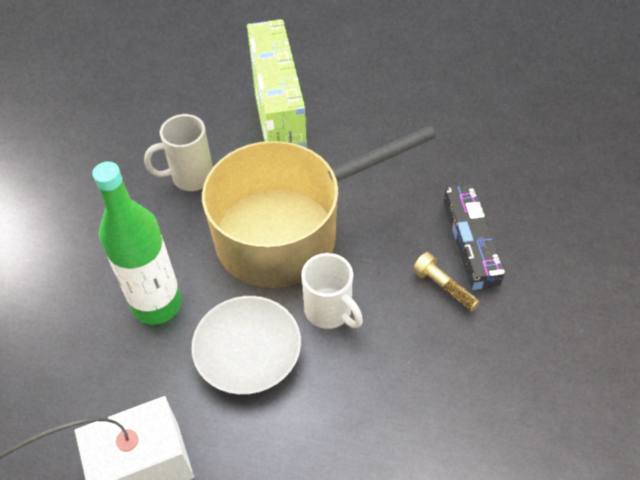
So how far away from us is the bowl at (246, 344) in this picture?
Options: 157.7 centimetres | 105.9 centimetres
105.9 centimetres

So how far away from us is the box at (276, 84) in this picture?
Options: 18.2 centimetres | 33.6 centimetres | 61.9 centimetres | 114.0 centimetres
114.0 centimetres

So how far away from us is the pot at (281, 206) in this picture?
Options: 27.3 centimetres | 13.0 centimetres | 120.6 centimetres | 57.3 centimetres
120.6 centimetres

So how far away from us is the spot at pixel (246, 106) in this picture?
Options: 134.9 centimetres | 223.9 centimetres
134.9 centimetres

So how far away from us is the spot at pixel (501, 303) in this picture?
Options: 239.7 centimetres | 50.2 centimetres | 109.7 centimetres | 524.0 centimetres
109.7 centimetres

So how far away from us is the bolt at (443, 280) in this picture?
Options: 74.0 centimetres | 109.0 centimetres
109.0 centimetres

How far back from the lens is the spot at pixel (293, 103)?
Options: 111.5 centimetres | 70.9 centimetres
111.5 centimetres

